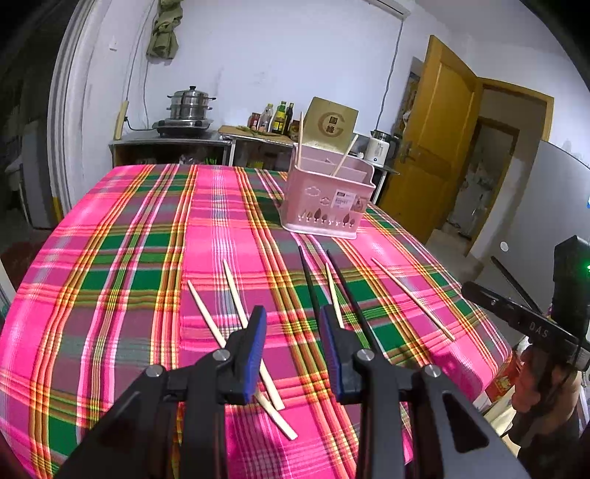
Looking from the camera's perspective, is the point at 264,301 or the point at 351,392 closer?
the point at 351,392

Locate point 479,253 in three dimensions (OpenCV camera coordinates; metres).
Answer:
(2.544, 0.005, 2.303)

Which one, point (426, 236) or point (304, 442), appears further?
point (426, 236)

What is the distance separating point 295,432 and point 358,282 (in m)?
0.222

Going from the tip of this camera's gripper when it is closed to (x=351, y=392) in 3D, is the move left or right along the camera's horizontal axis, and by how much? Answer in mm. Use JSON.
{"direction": "right", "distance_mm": 20}

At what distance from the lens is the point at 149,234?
0.289m

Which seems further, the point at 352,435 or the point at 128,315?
the point at 128,315

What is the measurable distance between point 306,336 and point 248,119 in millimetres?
1610

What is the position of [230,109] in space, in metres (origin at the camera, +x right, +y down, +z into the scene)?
(-0.435, -1.011, 1.330)

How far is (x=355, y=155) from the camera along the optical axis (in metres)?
1.453

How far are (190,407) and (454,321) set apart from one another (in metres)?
0.376

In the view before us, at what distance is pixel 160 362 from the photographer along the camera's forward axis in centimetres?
15.5

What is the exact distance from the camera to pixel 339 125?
1.138m

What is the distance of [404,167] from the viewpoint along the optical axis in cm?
144.5

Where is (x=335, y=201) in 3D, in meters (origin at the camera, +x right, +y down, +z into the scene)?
(0.074, -0.087, 0.369)

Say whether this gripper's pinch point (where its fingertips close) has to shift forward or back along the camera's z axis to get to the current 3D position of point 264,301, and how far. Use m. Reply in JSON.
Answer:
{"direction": "forward", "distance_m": 0.116}

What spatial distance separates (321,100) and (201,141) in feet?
2.283

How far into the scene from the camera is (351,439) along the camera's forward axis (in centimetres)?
13.6

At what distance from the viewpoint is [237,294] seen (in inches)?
9.58

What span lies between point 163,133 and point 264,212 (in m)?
1.041

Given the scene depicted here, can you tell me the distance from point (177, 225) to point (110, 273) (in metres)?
0.139

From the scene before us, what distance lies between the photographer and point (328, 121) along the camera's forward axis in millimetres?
1122

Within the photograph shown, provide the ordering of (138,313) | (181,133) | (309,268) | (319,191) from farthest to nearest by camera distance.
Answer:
(181,133) → (319,191) → (309,268) → (138,313)

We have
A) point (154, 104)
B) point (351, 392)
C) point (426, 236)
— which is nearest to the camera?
point (351, 392)

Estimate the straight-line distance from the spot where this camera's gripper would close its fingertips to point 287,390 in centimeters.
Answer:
9.0

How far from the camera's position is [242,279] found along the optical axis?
0.267m

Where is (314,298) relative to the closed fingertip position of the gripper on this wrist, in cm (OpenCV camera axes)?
(2.7, 1.9, 13.5)
